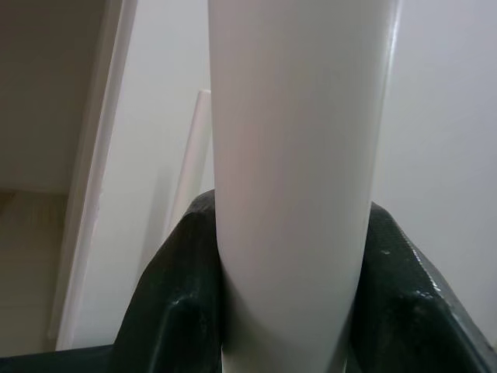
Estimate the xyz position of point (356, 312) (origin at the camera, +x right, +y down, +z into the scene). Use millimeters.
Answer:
(21, 26, 63)

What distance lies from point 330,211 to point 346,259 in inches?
0.41

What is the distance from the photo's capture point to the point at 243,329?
63 millimetres

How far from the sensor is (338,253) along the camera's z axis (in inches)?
2.25

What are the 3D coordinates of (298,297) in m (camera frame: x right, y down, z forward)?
(0.009, 0.020, 0.057)

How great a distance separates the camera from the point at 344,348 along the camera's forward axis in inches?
2.56

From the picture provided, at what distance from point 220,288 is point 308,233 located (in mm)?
23

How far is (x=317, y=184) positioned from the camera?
5.4 cm

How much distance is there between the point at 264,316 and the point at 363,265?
0.022 m

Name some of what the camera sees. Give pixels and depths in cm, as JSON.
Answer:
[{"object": "white table leg", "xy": [295, 156], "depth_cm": 5.3}]

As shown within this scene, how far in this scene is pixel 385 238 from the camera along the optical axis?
0.210ft

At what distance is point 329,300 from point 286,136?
32mm

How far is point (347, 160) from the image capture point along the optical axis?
56mm

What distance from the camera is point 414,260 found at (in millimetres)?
58

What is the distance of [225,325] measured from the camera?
0.215 feet
